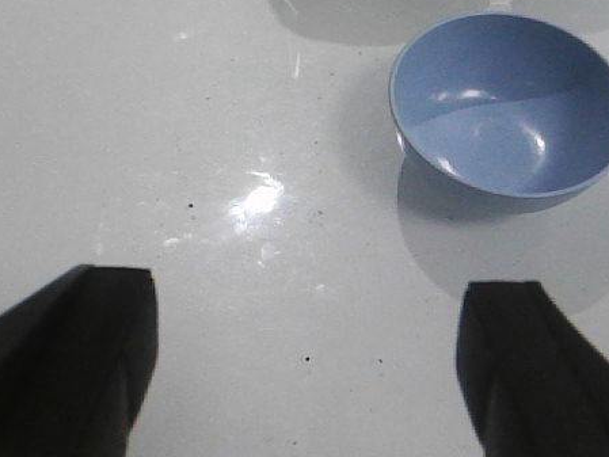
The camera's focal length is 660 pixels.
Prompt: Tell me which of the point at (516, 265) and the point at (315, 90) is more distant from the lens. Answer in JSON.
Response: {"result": "point at (315, 90)"}

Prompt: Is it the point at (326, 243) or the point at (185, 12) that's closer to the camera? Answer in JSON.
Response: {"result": "point at (326, 243)"}

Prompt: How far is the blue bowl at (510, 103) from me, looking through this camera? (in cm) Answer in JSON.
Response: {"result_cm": 42.4}

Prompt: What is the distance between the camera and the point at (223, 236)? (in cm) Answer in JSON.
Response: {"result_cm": 39.2}

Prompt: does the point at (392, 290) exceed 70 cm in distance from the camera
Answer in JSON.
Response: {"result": false}

